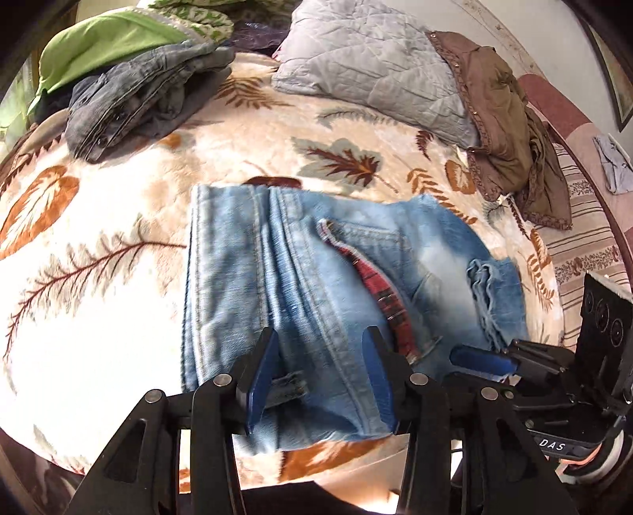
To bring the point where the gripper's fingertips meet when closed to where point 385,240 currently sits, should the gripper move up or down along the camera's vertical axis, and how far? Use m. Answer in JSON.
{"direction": "up", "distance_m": 0.060}

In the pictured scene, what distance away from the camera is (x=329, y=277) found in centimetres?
16.3

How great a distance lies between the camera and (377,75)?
15.28 inches

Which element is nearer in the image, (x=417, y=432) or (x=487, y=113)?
(x=417, y=432)

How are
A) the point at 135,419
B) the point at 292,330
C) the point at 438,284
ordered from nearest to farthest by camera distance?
the point at 135,419 → the point at 292,330 → the point at 438,284

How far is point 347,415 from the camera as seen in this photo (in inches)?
5.19

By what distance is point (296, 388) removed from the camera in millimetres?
129

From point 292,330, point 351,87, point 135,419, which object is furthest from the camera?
point 351,87

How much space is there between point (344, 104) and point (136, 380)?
1.801 feet

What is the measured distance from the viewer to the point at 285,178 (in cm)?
26.4

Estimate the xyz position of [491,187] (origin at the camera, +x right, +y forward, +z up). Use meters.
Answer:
(0.455, 0.509, 0.217)

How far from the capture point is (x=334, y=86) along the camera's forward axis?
405mm

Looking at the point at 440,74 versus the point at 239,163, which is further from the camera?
the point at 440,74

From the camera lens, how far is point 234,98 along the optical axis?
0.317m

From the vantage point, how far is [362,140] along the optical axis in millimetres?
379

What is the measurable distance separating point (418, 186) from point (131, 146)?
16.52 inches

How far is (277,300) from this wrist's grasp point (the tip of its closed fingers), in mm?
35

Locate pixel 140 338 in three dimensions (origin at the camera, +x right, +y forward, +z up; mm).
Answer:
(-124, 140, -47)

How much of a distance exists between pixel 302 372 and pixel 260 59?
1.997ft

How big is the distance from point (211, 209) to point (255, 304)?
7.5 cm

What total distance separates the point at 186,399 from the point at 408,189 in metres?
0.381

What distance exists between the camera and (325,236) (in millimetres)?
178

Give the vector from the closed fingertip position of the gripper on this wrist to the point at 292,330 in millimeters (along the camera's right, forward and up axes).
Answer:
(-14, 14, -1)

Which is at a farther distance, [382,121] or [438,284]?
[382,121]

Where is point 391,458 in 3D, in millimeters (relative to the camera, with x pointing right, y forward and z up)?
(64, 166, -163)

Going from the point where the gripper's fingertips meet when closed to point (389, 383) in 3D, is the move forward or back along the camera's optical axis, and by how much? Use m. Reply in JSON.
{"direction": "back", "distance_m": 0.055}

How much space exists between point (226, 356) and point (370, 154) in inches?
14.20
